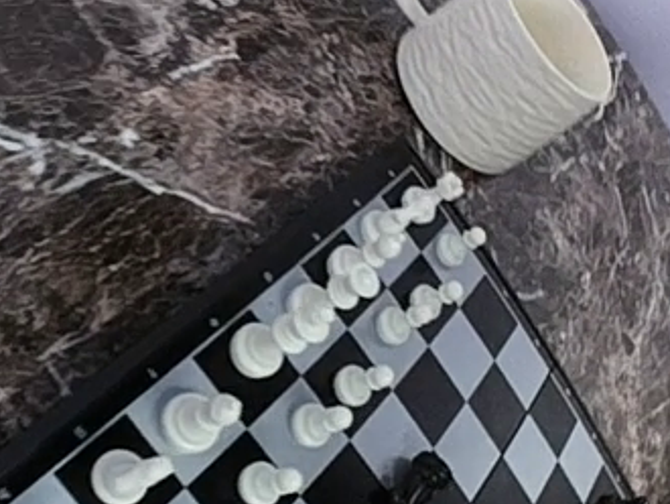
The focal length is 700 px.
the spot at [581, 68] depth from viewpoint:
38 centimeters
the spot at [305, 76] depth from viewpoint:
35 centimeters
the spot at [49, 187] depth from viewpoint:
24 centimeters
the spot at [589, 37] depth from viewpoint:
38 centimeters
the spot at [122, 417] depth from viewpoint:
21 centimeters
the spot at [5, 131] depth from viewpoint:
24 centimeters
